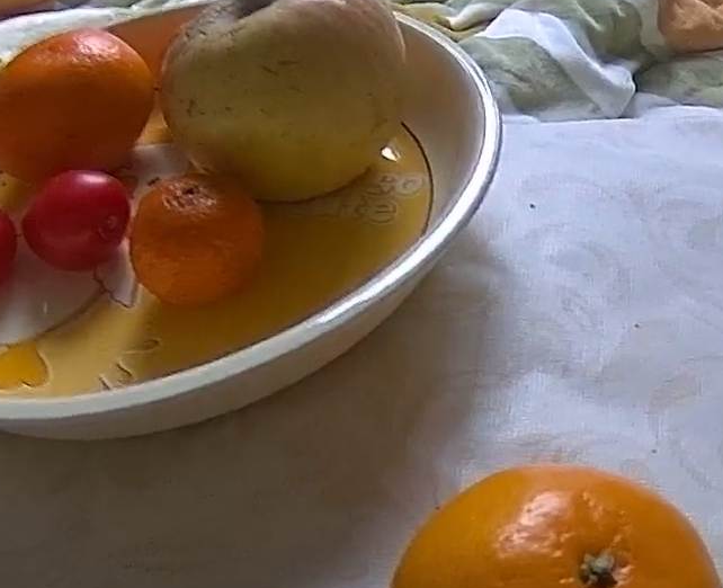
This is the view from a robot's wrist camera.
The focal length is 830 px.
<question>what is the distance from camera to the point at (712, 197) minus the distance to the point at (528, 575)
No need to be exact.</question>
<answer>around 14cm</answer>
<question>Along the viewing direction, how far away is the point at (221, 438)? No need to be exact.</question>
<answer>around 19cm</answer>
<question>Camera-to-point at (239, 487) range? No need to be exact.</question>
<answer>around 18cm</answer>
<question>I want to know how far the point at (417, 163) is from the camera. No need to be exact.</question>
<answer>around 25cm</answer>
